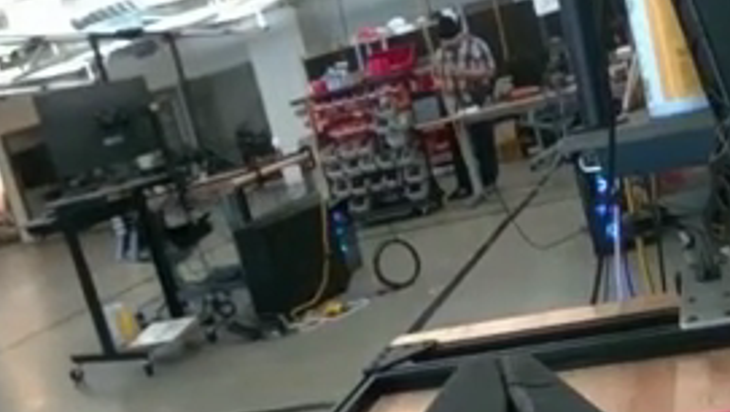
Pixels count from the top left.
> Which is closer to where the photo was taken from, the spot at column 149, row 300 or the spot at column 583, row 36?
spot at column 583, row 36
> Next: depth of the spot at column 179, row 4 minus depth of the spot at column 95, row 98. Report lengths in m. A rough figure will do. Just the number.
1.6
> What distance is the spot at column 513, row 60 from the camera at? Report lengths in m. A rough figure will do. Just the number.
5.4
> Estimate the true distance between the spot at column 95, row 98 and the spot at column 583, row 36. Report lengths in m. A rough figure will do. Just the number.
3.1
